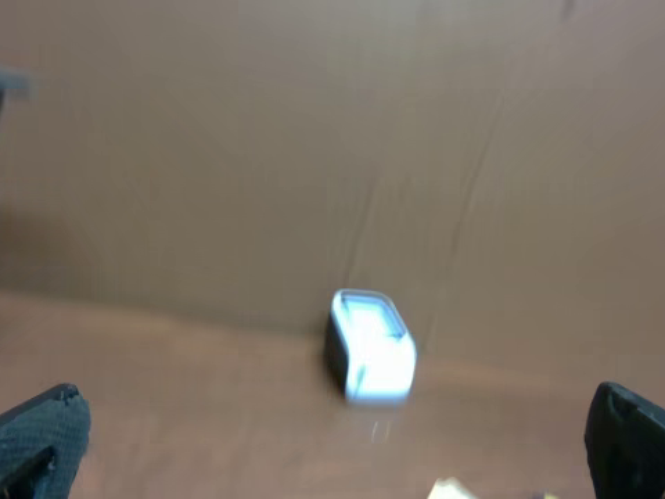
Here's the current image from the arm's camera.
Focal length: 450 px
distant one of the spot at (570, 477), the spot at (603, 326): The spot at (603, 326)
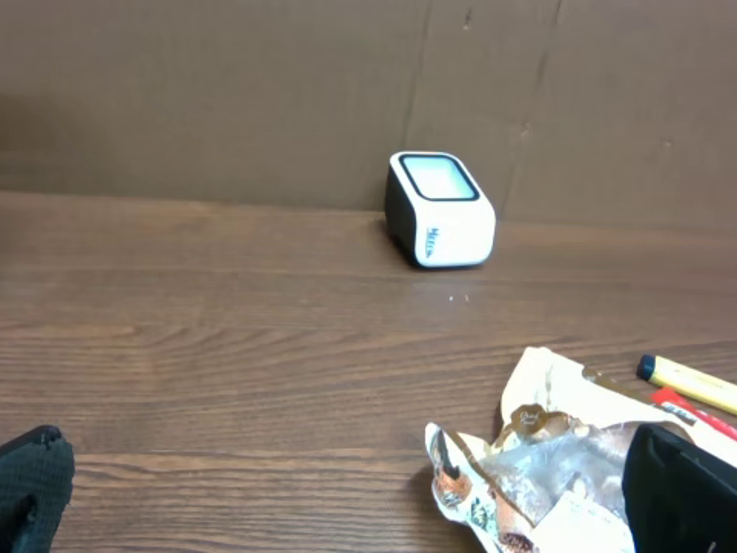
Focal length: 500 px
distant one of the spot at (132, 307), the spot at (578, 122): The spot at (578, 122)
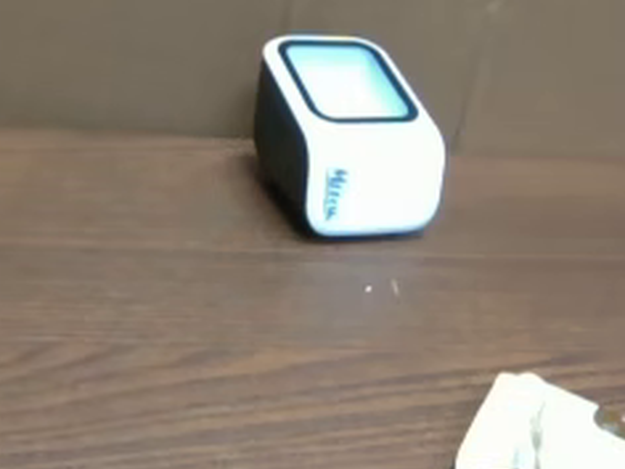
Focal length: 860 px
distant one of the spot at (46, 388), the spot at (562, 107): The spot at (562, 107)
